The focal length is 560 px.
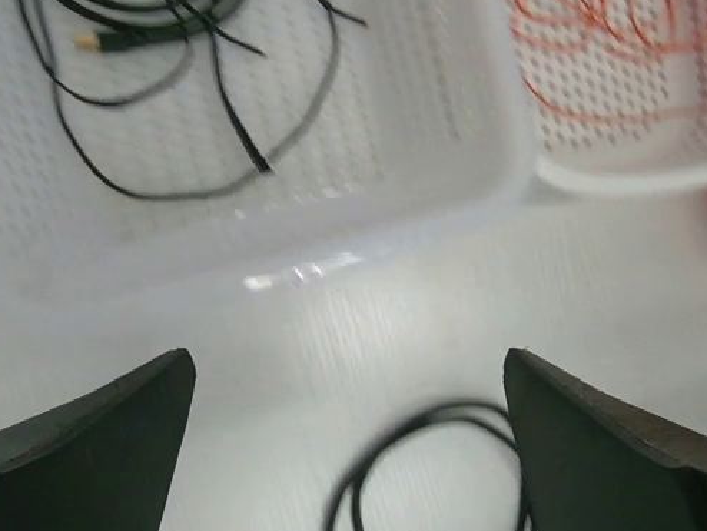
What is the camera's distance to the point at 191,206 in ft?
1.111

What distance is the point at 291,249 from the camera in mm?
256

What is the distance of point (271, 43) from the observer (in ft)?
1.167

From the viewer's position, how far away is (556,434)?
0.357 ft

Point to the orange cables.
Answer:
(636, 53)

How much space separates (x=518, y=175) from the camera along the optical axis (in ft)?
0.927

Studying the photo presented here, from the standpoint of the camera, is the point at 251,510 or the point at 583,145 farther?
the point at 583,145

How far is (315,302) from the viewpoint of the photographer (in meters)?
0.359

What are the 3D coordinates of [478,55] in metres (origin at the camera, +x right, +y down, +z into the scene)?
(0.064, -0.107, 0.292)

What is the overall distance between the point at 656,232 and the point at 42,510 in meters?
0.445

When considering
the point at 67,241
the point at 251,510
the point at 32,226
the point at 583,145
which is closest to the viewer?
the point at 32,226

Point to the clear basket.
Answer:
(299, 272)

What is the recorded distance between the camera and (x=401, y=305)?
37.3 centimetres

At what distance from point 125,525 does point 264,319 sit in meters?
0.249

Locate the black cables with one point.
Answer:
(120, 40)

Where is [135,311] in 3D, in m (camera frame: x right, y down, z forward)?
(-0.092, 0.019, 0.236)

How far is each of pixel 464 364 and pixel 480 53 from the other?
197mm

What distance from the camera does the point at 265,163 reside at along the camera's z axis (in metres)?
0.342

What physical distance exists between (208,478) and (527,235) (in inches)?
10.54

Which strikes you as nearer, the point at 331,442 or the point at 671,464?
the point at 671,464
